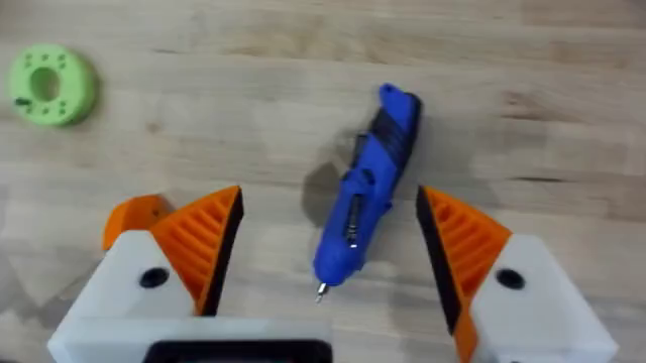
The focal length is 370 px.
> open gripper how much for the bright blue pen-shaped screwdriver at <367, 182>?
0.054 metres
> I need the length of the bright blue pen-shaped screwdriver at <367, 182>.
0.200 metres
